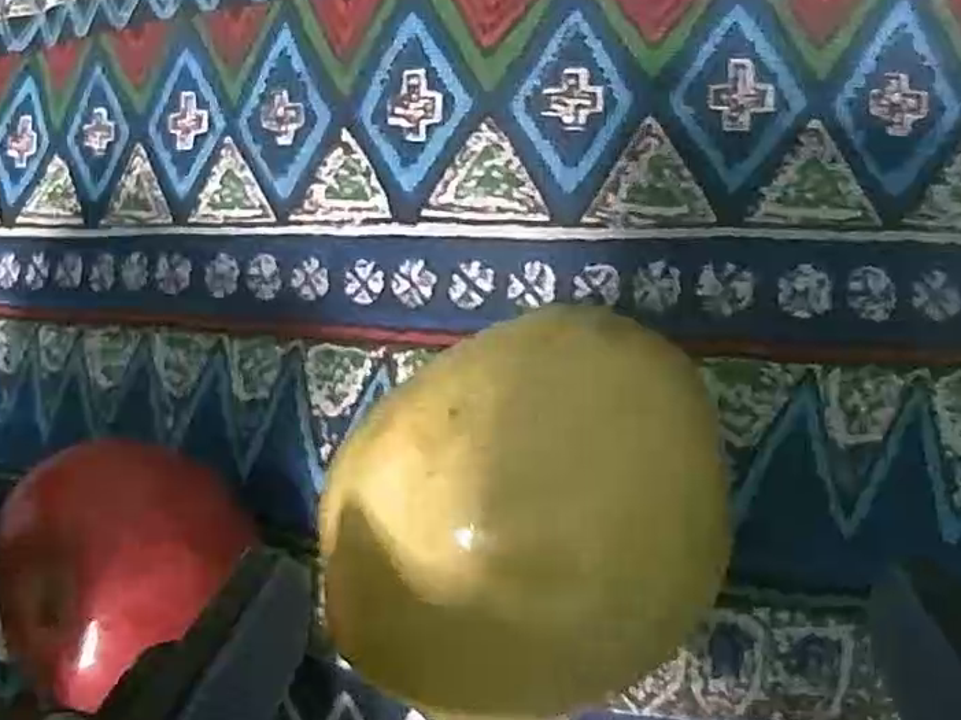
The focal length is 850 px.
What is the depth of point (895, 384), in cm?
16.7
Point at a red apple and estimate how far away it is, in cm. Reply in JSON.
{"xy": [117, 542], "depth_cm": 14.9}
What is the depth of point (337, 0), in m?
0.186
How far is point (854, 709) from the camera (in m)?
0.160
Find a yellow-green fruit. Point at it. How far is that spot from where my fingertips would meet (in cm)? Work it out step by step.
Where the fingertips would meet: pixel (595, 576), depth ≈ 12.9 cm
Yellow-green fruit: pixel (528, 510), depth ≈ 12.2 cm
Ahead = object depth − fingertip depth = 12.2 − 12.9 = -0.7 cm
Right of the fingertips ≈ -1.0 cm
Down from the fingertips ≈ -1.2 cm
Total distance = √(ahead² + right² + down²) = √((-0.7)² + (-1.0)² + (-1.2)²) = 1.7 cm
